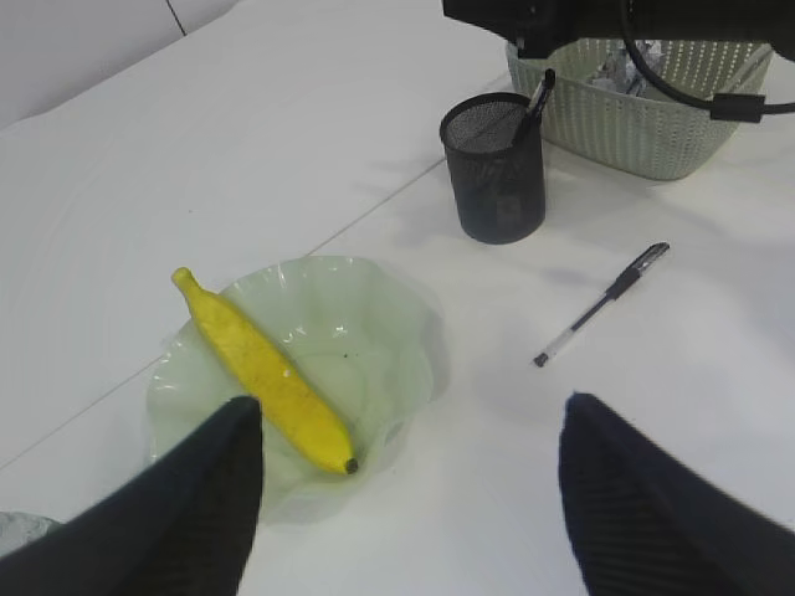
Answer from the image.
To reach the basket at pixel (655,137) from the image centre, should the gripper move towards or away from the image's left edge?
Answer:
away from
Which direction, right or left, would you tug the basket at pixel (655,137) to get it farther from the middle of the image?
Answer:
right
